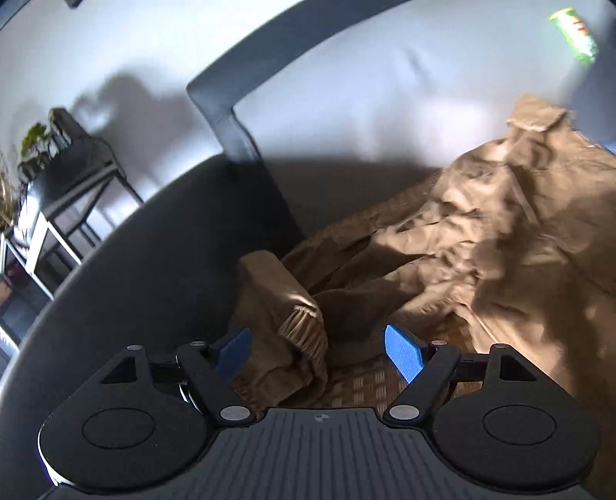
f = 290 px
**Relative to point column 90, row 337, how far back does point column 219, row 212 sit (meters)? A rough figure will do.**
0.25

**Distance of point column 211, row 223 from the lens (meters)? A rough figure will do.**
0.44

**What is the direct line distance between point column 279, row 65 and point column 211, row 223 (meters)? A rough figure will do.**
0.33

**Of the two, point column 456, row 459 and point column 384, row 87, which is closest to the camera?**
point column 456, row 459

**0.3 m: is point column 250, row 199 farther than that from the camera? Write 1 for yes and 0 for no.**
1

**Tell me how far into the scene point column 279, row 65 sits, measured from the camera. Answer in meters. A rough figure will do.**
0.46

